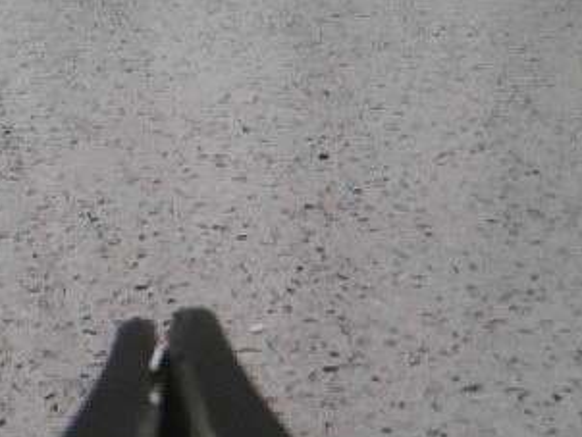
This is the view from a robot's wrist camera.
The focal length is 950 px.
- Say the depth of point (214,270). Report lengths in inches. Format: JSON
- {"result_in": 9.3}
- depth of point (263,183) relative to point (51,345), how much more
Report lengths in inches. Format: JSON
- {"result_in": 2.1}
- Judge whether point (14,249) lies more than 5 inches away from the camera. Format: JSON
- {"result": true}
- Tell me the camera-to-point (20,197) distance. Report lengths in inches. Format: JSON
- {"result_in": 10.2}
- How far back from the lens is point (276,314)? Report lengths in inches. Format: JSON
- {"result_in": 8.8}
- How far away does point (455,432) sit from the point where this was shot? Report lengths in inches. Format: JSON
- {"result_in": 7.8}
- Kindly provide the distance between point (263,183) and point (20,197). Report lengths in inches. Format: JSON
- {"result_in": 2.7}
